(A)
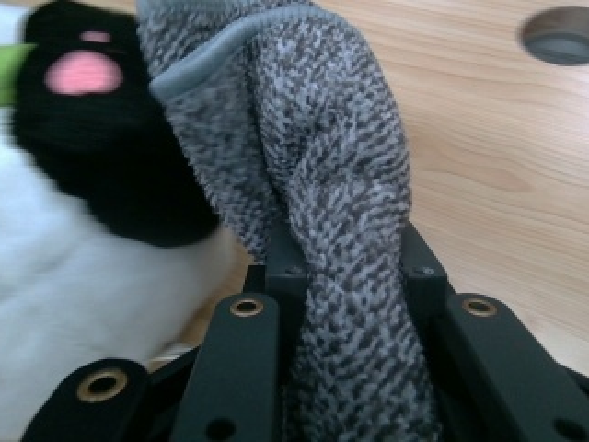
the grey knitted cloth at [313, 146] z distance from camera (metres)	0.08
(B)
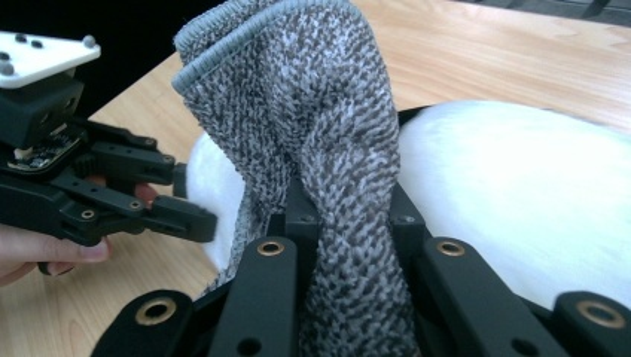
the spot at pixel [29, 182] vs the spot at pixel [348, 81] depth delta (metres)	0.09
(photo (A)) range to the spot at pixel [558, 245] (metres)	0.16
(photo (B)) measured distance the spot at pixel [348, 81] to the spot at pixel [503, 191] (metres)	0.07
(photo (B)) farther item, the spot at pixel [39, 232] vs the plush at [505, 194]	spot at pixel [39, 232]
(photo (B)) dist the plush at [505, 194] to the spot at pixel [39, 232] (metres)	0.22
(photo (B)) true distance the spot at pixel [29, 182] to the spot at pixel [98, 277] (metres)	0.14
